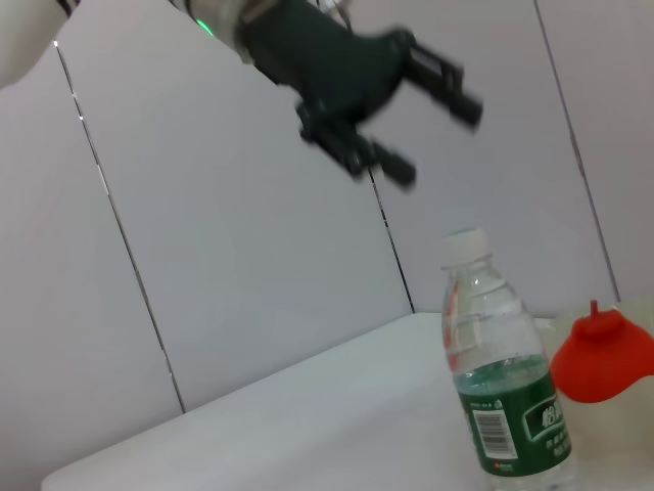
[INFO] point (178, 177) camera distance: 885 mm
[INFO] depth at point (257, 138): 933 mm
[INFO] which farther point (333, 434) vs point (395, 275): point (395, 275)
